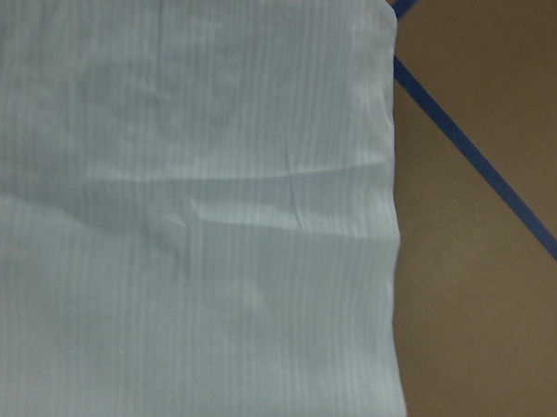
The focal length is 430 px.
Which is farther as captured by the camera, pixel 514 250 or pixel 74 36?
pixel 514 250

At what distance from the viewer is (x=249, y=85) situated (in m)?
0.260

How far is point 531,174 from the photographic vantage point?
293mm

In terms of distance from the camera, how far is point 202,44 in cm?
25.4

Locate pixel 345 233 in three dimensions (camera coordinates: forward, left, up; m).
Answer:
(0.271, -0.042, -0.016)

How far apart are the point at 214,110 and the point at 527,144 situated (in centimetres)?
21.1

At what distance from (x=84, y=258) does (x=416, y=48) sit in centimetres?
24.6

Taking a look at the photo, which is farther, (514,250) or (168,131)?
(514,250)

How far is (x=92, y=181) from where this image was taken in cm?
25.1

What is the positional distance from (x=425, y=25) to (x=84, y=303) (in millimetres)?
276

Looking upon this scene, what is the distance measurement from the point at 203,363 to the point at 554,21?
0.322 m

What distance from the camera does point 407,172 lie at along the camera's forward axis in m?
0.281

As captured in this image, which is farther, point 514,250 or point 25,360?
point 514,250

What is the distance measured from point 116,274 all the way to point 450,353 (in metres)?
0.228

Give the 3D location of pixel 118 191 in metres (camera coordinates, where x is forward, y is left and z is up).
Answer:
(0.253, 0.095, 0.010)

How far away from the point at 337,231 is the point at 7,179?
0.200 metres

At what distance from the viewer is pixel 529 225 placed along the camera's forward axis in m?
0.296

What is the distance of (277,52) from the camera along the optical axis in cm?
26.0

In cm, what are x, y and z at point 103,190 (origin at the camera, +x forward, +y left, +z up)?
(25.2, 10.4, 1.1)

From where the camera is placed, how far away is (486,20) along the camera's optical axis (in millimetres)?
279

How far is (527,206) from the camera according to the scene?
11.58 inches
